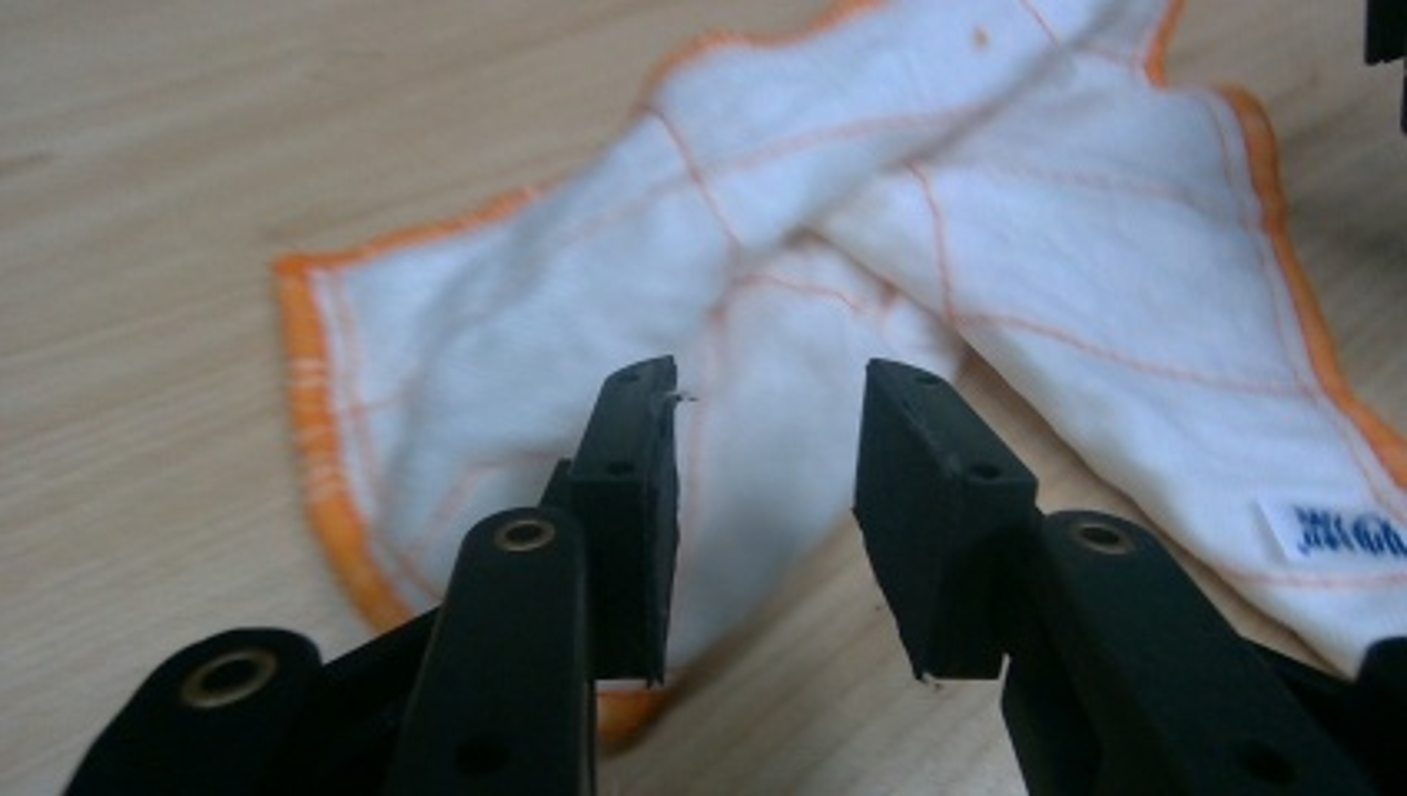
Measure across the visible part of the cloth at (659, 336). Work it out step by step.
Real span ≈ 23.4 cm
Edge pixels: (287, 338), (1325, 333)
Span in the image = √((1325 - 287)² + (338 - 333)²) = 1038 px
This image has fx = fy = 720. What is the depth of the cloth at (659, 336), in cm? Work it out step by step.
Distance = focal length × real span / span in the image = 720 × 23.4 / 1038 = 16.2 cm
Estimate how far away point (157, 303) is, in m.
0.15
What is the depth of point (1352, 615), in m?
0.13
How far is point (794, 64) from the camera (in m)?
0.15
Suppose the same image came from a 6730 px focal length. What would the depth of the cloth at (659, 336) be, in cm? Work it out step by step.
Distance = focal length × real span / span in the image = 6730 × 23.4 / 1038 = 151.7 cm
